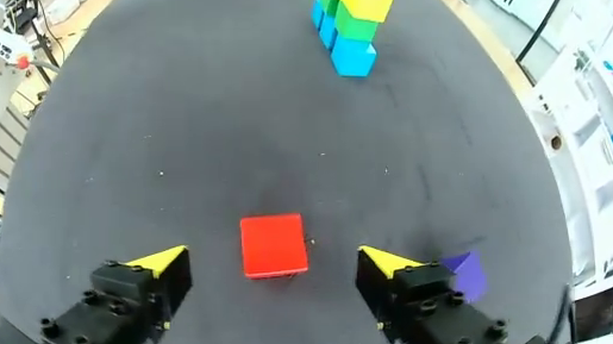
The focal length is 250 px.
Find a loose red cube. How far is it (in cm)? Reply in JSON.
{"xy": [274, 245], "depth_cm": 11.6}
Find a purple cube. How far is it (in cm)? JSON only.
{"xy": [465, 271], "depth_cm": 11.3}
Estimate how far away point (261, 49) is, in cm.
22.9
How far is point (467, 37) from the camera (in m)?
0.33
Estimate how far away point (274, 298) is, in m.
0.13
